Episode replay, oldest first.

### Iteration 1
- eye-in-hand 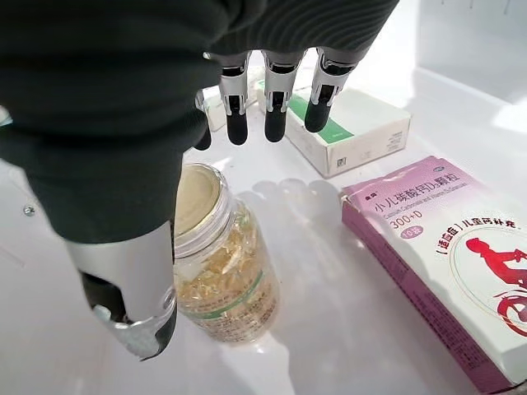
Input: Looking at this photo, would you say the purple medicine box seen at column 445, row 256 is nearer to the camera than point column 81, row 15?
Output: no
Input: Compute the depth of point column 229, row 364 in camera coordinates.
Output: approximately 135 millimetres
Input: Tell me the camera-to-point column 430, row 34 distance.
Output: approximately 315 millimetres

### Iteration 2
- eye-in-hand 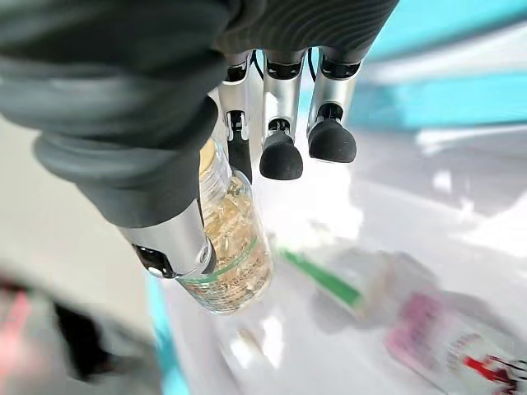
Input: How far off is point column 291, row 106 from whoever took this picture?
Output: approximately 120 millimetres
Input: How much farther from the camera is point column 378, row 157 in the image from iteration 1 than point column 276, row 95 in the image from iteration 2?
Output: 110 millimetres
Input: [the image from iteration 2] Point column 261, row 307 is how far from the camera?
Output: approximately 402 millimetres
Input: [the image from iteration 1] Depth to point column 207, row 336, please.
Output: approximately 145 millimetres
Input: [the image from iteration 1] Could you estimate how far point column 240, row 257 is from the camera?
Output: approximately 107 millimetres
